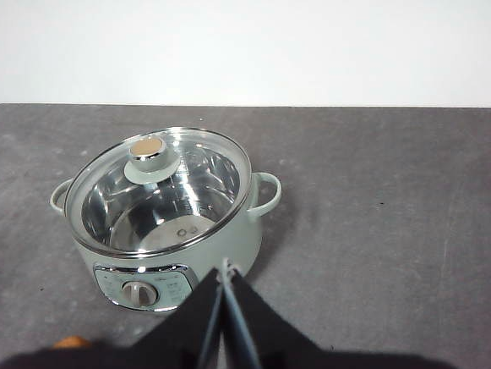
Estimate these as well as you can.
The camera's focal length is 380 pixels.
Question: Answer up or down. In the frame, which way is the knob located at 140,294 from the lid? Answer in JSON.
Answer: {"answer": "down"}

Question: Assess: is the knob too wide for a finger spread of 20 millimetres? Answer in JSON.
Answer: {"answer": true}

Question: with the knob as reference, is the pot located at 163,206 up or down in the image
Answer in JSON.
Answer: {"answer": "up"}

